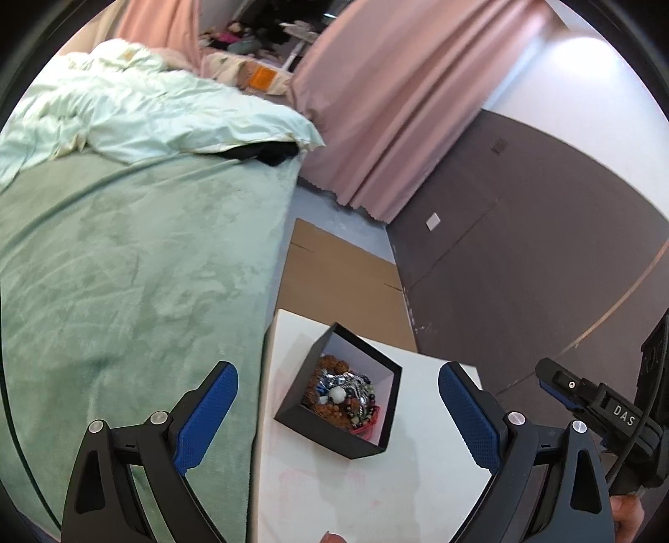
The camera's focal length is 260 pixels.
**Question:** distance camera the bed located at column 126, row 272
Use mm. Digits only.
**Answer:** 227

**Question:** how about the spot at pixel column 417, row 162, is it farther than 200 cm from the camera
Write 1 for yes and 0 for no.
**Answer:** 0

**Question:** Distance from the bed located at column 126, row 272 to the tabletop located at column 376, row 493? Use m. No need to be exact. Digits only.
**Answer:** 0.39

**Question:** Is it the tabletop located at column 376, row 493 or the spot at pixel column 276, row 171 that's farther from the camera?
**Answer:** spot at pixel column 276, row 171

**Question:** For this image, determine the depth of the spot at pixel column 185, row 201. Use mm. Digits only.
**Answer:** 353

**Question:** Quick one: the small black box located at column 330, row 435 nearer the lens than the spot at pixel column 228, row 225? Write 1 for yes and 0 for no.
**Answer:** 1

